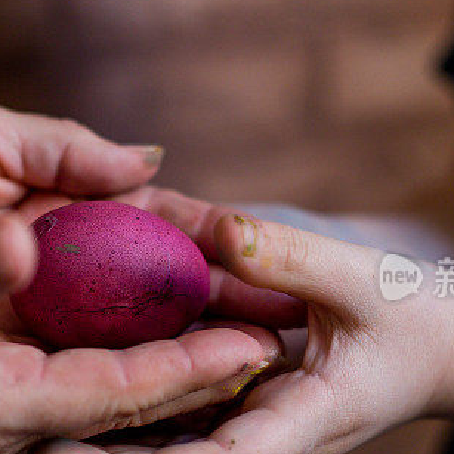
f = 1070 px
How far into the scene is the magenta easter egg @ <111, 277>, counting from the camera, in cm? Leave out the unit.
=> 30.2
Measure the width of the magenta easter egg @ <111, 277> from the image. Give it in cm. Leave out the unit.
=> 4.2
